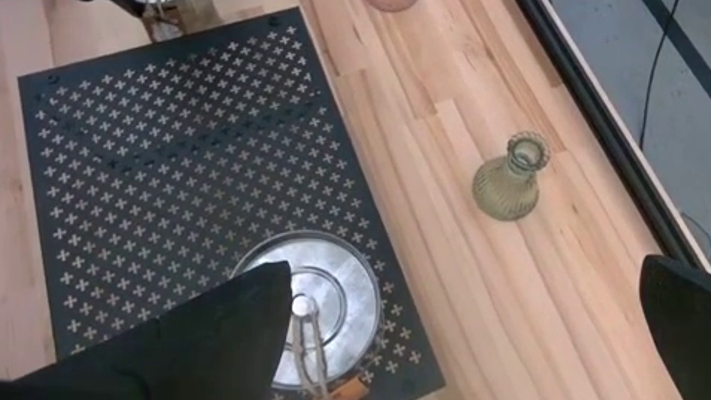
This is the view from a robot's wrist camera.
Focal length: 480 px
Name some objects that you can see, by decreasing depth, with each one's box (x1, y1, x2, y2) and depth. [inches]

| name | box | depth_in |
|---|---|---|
| green glass vase | [473, 131, 550, 221] | 18.5 |
| round silver metal plate | [234, 231, 382, 390] | 9.4 |

